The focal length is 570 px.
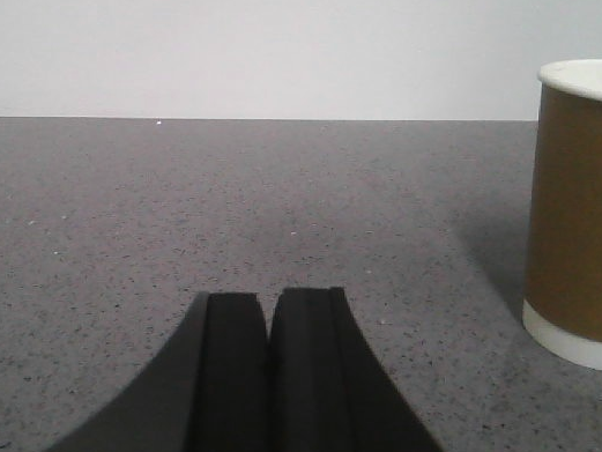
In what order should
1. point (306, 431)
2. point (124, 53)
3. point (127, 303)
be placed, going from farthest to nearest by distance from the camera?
point (124, 53) > point (127, 303) > point (306, 431)

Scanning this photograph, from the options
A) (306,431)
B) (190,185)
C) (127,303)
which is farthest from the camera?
(190,185)

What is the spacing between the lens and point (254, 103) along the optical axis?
0.644 m

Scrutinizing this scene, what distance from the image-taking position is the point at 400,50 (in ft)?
2.051

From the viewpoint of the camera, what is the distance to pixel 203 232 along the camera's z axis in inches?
15.73

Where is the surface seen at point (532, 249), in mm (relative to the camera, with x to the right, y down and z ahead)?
(116, 11, 299)

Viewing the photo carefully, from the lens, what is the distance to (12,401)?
0.252 metres

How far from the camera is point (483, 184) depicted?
0.496 meters

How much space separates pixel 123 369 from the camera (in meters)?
0.273

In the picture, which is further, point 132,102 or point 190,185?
point 132,102

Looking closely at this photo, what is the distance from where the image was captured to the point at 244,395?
0.087m

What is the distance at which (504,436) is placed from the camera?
25.2 centimetres

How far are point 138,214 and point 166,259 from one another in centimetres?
7.3

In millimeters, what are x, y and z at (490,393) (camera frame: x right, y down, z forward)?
(86, 76, 274)

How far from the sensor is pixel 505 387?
0.278m

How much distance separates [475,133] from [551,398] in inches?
15.59

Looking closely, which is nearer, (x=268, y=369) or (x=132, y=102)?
(x=268, y=369)

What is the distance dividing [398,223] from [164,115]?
341 mm

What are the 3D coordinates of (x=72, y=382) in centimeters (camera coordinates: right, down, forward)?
(-10.5, 7.1, 26.4)

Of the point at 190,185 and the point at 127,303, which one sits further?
the point at 190,185

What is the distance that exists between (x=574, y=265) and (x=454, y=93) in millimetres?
415

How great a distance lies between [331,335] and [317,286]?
246mm

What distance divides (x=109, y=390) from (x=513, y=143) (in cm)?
47.7
